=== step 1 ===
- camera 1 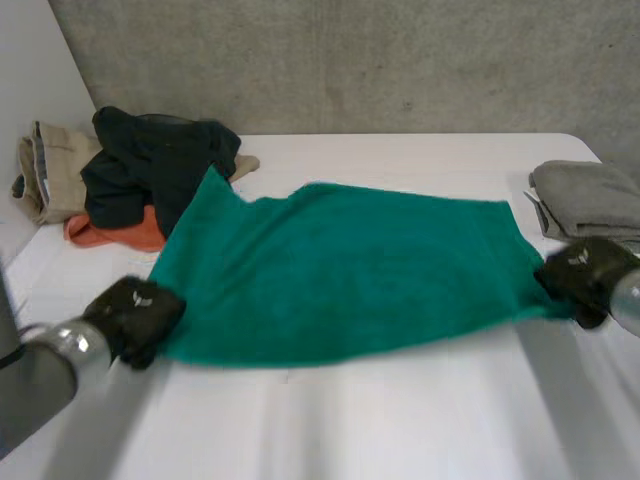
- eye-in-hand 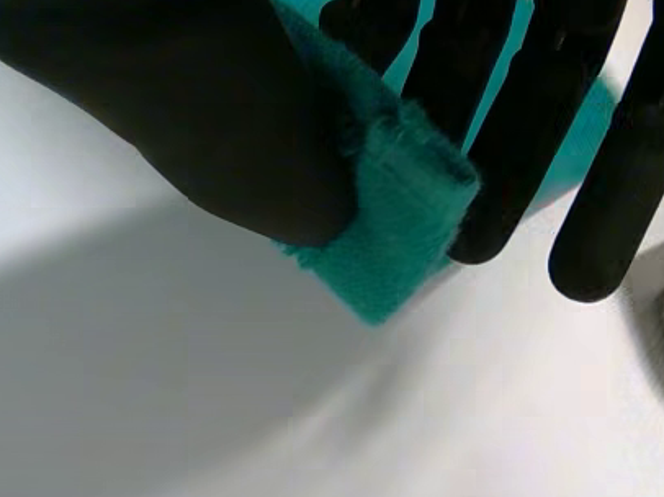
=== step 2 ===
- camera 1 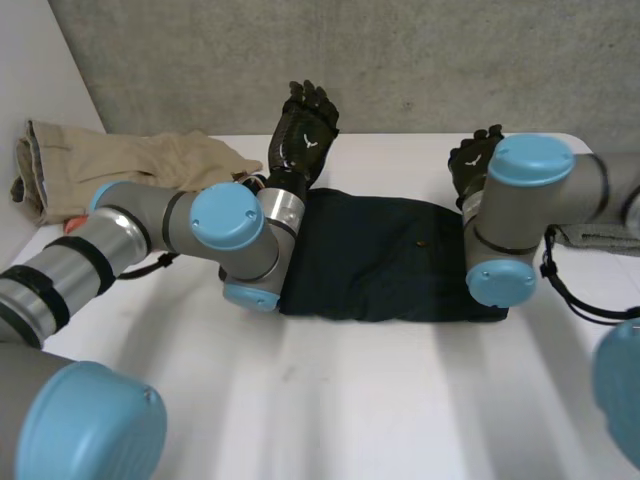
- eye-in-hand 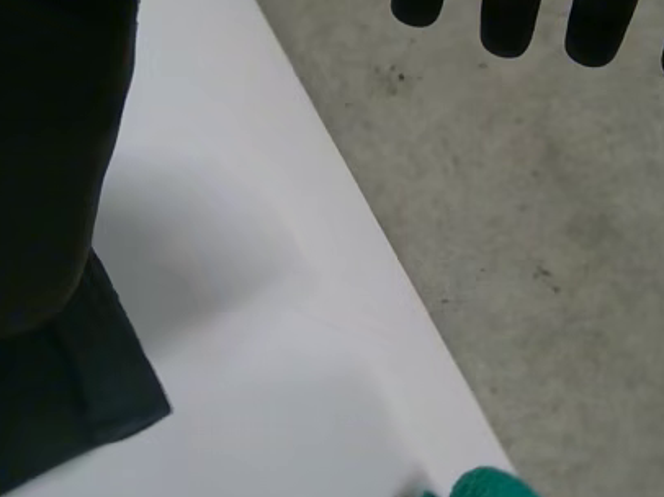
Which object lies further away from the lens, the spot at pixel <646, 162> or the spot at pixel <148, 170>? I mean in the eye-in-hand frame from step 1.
Probably the spot at pixel <148, 170>.
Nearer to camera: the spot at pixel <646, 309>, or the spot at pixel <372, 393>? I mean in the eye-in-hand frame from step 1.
The spot at pixel <372, 393> is closest.
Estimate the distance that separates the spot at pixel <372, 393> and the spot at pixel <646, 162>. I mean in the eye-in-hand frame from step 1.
Straight line: 13.2 cm.
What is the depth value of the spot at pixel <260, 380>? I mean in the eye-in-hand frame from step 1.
20.3 cm or so.
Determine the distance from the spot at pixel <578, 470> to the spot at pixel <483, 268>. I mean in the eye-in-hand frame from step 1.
My estimate is 9.4 cm.
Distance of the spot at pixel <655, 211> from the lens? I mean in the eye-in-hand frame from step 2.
49.5 cm or so.
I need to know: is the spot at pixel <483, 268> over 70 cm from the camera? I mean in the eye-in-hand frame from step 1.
no
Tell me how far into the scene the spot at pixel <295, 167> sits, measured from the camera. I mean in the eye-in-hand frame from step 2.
I'd say 46.3 cm.
